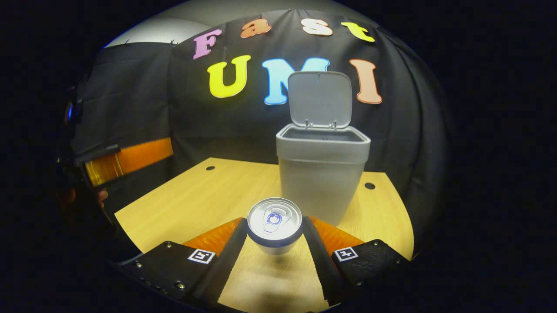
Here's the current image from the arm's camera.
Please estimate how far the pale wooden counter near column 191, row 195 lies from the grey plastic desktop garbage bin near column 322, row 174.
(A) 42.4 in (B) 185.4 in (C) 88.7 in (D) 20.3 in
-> (D) 20.3 in
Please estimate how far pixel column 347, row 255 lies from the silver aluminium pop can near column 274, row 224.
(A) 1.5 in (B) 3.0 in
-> (B) 3.0 in
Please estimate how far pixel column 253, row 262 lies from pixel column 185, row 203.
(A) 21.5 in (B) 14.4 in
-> (B) 14.4 in
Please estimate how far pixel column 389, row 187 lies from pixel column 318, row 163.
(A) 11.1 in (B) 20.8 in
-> (B) 20.8 in
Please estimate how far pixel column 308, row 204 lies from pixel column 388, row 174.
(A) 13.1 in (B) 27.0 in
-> (B) 27.0 in
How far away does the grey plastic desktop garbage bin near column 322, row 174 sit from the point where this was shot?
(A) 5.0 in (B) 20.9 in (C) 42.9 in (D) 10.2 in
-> (D) 10.2 in
